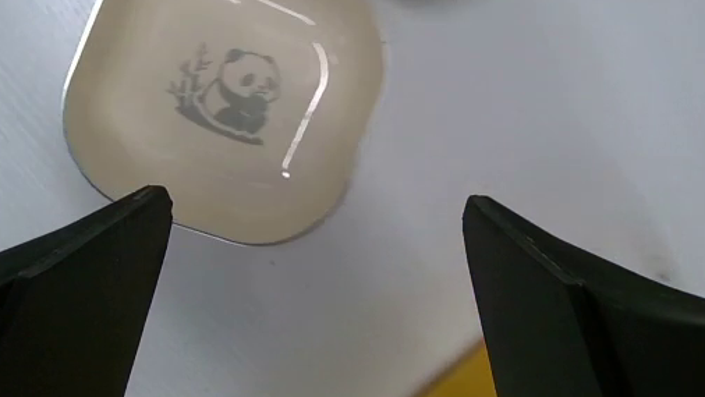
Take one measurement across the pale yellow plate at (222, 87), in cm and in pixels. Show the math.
Actual size ≈ 15.9 cm
Edge pixels: (86, 29), (361, 136)
Size in the image = √((361 - 86)² + (136 - 29)²) = 295 px
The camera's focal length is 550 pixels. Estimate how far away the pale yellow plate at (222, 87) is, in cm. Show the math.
Depth = focal length · actual size / size in the image = 550 · 15.9 / 295 = 29.6 cm
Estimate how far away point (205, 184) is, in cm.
30.1
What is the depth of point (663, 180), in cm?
39.4
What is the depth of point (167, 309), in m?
0.30
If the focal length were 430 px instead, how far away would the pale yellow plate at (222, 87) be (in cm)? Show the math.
Depth = focal length · actual size / size in the image = 430 · 15.9 / 295 = 23.2 cm
